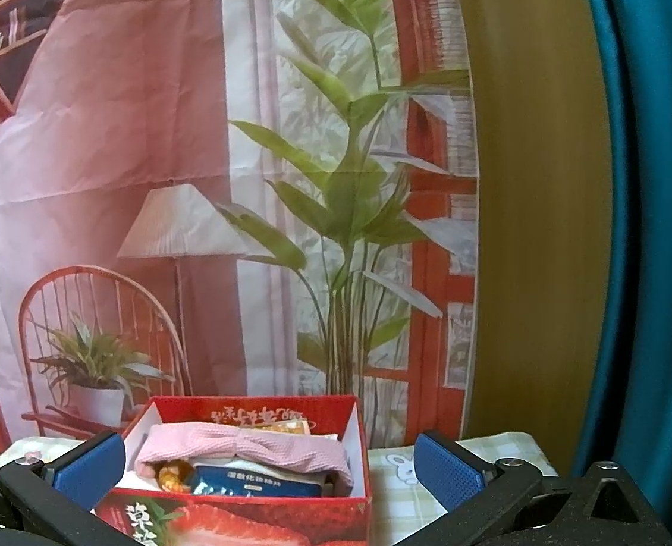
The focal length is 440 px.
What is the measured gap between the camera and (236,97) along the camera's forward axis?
695 millimetres

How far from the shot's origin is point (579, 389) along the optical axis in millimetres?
751

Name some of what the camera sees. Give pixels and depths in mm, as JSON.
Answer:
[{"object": "red strawberry box", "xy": [241, 499], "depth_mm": 397}, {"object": "checked tablecloth", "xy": [401, 499], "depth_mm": 575}, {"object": "pink cloth", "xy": [244, 449], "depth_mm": 493}, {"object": "printed backdrop", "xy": [148, 163], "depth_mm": 724}]

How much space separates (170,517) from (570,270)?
2.371ft

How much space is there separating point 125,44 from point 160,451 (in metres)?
0.704

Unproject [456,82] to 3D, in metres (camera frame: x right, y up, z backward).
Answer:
(0.204, 0.314, -0.668)

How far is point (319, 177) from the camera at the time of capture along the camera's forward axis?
712 millimetres

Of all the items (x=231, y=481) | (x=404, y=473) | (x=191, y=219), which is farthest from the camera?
(x=191, y=219)

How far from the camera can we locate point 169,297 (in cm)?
76.6

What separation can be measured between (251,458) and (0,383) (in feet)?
2.615

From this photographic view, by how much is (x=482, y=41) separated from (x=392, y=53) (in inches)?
6.32

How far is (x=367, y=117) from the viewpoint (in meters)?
0.688

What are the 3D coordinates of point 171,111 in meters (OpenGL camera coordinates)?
(-0.274, 0.289, -0.705)

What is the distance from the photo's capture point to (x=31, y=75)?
0.701 m

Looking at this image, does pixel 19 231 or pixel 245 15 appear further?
pixel 19 231

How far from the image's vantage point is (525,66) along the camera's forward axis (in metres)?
0.658

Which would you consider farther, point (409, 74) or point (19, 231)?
point (19, 231)

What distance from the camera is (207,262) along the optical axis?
2.459ft
